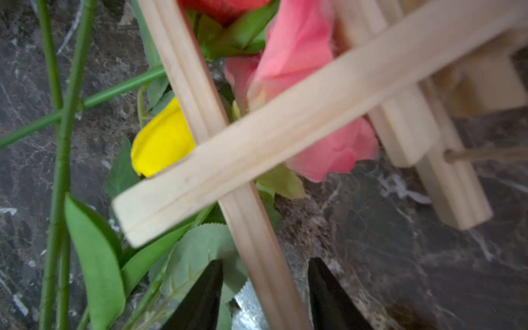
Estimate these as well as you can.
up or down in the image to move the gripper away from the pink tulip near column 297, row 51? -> Down.
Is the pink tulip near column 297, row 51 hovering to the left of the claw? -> Nope.
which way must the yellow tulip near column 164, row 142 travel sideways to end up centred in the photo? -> Right.
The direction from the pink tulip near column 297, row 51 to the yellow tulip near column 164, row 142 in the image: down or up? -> Down.
